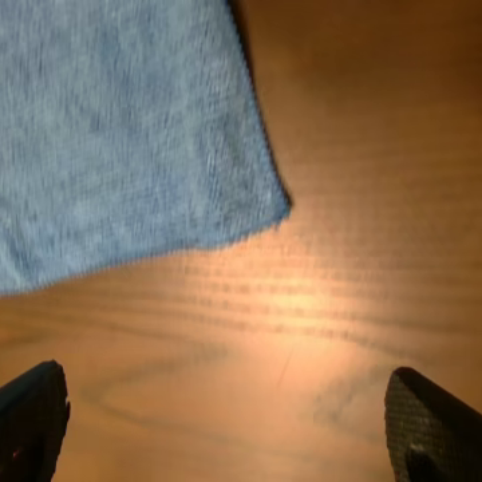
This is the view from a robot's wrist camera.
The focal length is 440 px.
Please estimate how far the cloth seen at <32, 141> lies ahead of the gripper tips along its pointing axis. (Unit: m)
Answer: 0.116 meters
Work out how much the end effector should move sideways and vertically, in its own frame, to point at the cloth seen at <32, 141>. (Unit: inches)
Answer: Left 3.3 inches, up 1.3 inches
